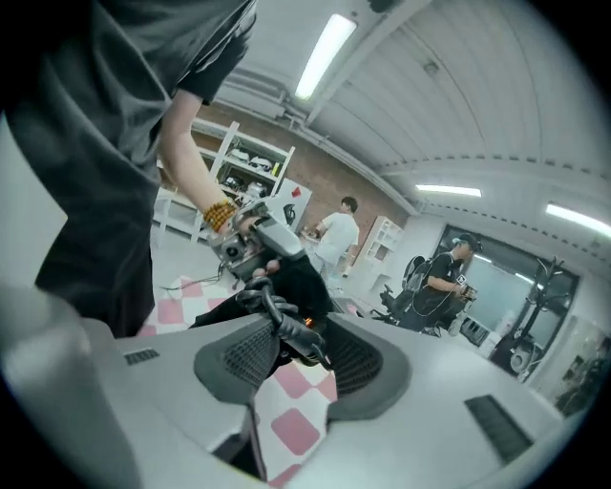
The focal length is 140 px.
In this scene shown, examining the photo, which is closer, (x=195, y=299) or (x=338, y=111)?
(x=195, y=299)

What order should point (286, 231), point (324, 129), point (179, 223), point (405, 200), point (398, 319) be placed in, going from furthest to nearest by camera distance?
1. point (405, 200)
2. point (324, 129)
3. point (179, 223)
4. point (398, 319)
5. point (286, 231)

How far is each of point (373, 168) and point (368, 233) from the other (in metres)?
1.687

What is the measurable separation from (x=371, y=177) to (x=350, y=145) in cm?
84.5

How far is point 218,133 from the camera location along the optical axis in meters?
1.950

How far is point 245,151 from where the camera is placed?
2.218 m

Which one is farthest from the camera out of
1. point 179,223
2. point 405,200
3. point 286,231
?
point 405,200

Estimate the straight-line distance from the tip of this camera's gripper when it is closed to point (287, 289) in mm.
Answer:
47

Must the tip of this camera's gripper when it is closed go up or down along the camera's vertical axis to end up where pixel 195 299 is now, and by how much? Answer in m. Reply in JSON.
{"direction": "down", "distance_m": 0.111}

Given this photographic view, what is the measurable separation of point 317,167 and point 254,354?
3.359 meters

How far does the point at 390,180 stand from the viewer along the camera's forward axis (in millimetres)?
3195

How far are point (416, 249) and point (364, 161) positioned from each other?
269.3cm

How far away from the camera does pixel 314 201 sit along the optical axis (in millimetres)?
3151

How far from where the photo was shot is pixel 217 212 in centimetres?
25.3

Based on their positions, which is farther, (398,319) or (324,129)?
(324,129)

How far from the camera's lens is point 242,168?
2.159 metres

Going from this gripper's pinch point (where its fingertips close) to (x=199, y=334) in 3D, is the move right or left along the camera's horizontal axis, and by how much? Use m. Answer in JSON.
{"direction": "left", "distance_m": 0.047}

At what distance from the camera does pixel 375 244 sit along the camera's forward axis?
11.733ft

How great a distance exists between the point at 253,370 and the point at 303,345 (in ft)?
0.118

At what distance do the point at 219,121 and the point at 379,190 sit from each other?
405.8cm

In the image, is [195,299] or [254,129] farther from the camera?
[254,129]

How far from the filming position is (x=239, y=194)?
2103 mm

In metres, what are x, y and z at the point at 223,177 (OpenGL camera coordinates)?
(-1.420, 1.168, -2.244)

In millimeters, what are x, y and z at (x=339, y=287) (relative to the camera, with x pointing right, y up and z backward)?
(780, -973, -3076)

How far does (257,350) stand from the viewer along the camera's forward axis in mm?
76

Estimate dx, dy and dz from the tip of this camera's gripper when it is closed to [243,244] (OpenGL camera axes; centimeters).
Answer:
(-8.6, 5.0, -10.7)

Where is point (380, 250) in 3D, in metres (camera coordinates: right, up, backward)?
(2.140, -0.215, -3.777)
